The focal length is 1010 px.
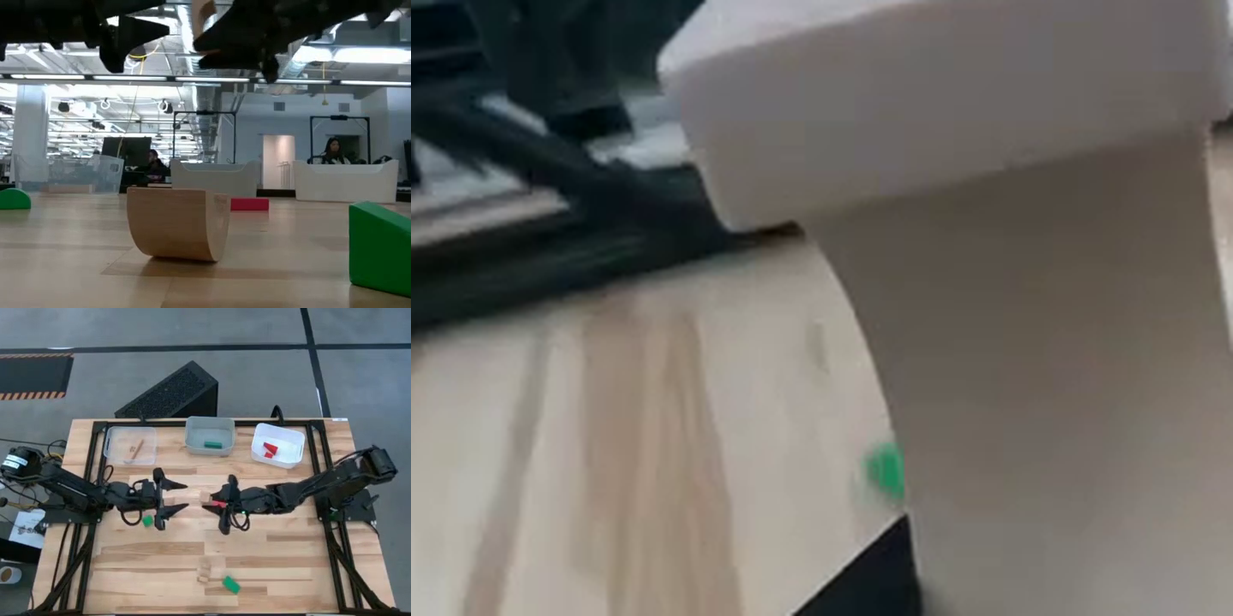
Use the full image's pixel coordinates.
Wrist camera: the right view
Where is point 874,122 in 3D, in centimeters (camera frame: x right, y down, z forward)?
(0.4, -1.3, 6.9)

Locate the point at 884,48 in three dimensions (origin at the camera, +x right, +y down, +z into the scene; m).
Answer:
(0.004, -0.017, 0.067)

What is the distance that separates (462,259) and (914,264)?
0.538 m

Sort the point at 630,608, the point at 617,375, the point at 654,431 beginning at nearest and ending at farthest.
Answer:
1. the point at 630,608
2. the point at 654,431
3. the point at 617,375

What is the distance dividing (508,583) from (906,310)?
0.353 meters

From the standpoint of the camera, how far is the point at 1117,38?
0.212 ft

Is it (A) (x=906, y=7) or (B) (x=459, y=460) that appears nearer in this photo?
(A) (x=906, y=7)

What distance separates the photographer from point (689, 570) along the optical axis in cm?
37.3

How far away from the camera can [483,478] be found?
44.9cm

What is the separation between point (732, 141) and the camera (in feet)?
0.235

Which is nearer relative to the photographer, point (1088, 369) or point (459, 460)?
point (1088, 369)

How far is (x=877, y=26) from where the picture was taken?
6.6 cm

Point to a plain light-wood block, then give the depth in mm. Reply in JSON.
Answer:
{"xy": [1016, 289], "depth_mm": 79}

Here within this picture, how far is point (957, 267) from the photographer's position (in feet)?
0.259

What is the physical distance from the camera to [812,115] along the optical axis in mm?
70

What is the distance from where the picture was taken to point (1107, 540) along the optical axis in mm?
79
